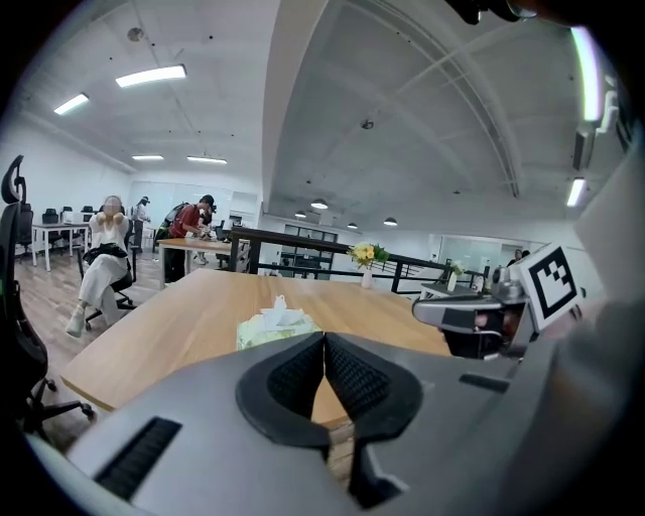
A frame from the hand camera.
- I want to know how far pixel (393,181) is from the camera. Measure in meters. Digits only.
= 4.54
- pixel (281,285) vs pixel (320,204), which is further away
= pixel (320,204)
- Depth to pixel (215,356), please. Measure in meters. Digits only.
= 0.23
- What distance separates pixel (361,157) from the camera? Measure in meters. Digits only.
= 3.64
- Is it the case that pixel (423,212) is closer to the camera than pixel (428,152)?
= no
- Measure the straight-line distance from pixel (423,212) to pixel (428,152). Measure in meters. Digits only.
= 3.30
- Find the distance between pixel (361,157) and pixel (281,285). Measure in meters. Digits only.
= 4.26
